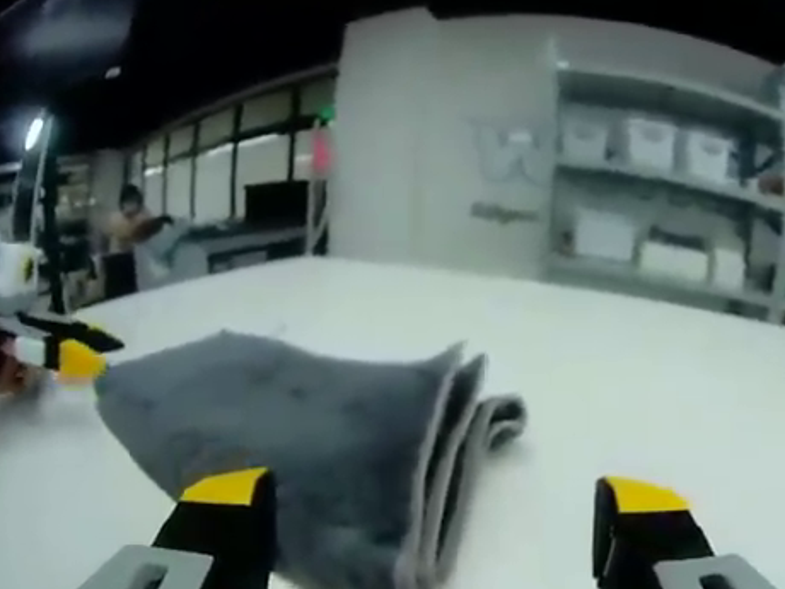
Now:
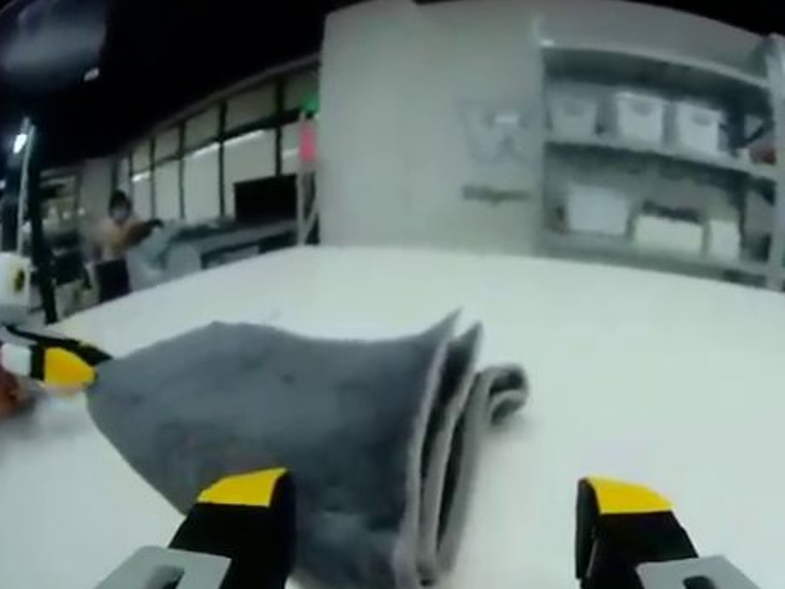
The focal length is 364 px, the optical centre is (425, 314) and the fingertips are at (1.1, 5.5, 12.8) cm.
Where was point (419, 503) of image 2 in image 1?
[421, 522]
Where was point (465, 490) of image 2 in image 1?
[462, 512]
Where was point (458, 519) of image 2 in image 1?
[454, 538]
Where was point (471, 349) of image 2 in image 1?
[476, 379]
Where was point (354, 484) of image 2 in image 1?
[358, 500]
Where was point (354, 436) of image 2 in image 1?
[359, 455]
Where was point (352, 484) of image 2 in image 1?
[356, 500]
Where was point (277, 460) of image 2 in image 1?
[276, 468]
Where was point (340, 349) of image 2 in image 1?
[347, 368]
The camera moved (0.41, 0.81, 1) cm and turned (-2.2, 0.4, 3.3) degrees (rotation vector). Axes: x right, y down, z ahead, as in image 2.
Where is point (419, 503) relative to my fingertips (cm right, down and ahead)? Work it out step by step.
In image 1: (421, 522)
Lens distortion: too large to triangulate
Depth by eye ≈ 12.0 cm
Right of the camera ≈ -0.2 cm
Down from the camera ≈ 6.9 cm
From the fingertips = (right, down, depth) - fingertips = (-0.2, 6.9, 12.0) - (1.1, 5.5, 12.8) = (-1.3, 1.4, -0.8) cm
Between the fingers? maybe
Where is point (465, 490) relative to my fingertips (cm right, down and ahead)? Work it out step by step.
In image 1: (462, 512)
Lens distortion: too large to triangulate
Depth by eye ≈ 15.3 cm
Right of the camera ≈ 1.8 cm
Down from the camera ≈ 8.1 cm
From the fingertips = (right, down, depth) - fingertips = (1.8, 8.1, 15.3) - (1.1, 5.5, 12.8) = (0.7, 2.6, 2.5) cm
Between the fingers? no
